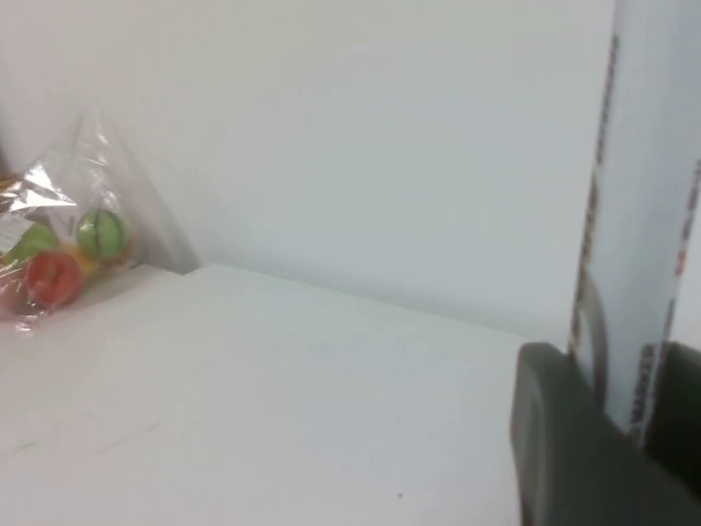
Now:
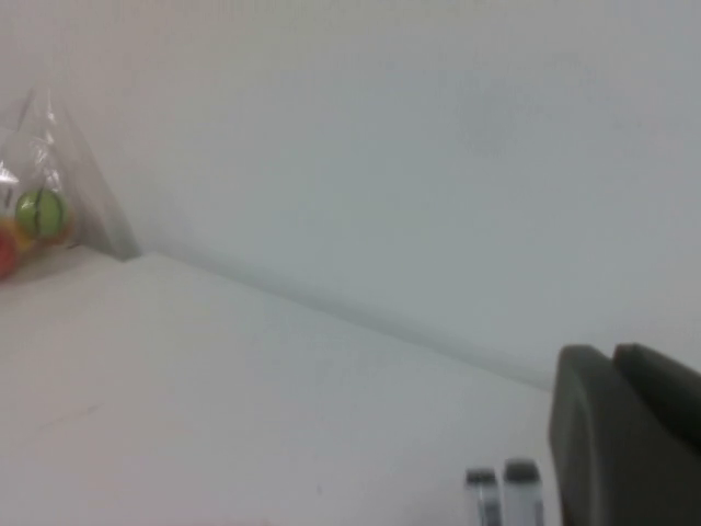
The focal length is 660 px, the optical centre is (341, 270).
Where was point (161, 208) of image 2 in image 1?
[216, 216]
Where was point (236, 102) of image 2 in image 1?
[278, 93]
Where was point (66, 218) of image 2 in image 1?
[126, 238]
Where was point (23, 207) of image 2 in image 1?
[82, 230]
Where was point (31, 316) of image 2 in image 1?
[97, 335]
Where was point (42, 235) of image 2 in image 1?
[103, 256]
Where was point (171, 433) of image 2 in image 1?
[239, 440]
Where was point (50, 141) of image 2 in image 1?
[104, 163]
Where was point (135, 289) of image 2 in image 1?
[197, 301]
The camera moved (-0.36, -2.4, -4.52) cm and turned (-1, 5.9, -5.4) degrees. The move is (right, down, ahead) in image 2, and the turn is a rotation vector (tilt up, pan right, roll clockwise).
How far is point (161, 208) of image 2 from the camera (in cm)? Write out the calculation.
Same point in image 1: (216, 216)
Lens distortion: small
Corrected for the turn = (216, 216) rotated by (1, -5.9, 5.4) degrees = (150, 188)
Disparity in y = 188 - 208 = -20 px
Pixels from centre = 188 - 270 = -82 px
Depth = (focal length * move down - pixels from centre * move ahead) / disparity = (660 * (-2.4) - (-82) * (-4.52)) / (-20) = (-1584 - 370.64) / (-20) = -1954.64 / (-20) = 97.7 cm
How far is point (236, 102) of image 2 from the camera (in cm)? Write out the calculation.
Same point in image 1: (278, 93)
Lens distortion: small
Corrected for the turn = (278, 93) rotated by (1, -5.9, 5.4) degrees = (226, 70)
Disparity in y = 70 - 102 = -32 px
Pixels from centre = 70 - 270 = -200 px
Depth = (focal length * move down - pixels from centre * move ahead) / disparity = (660 * (-2.4) - (-200) * (-4.52)) / (-32) = (-1584 - 904) / (-32) = -2488 / (-32) = 77.8 cm
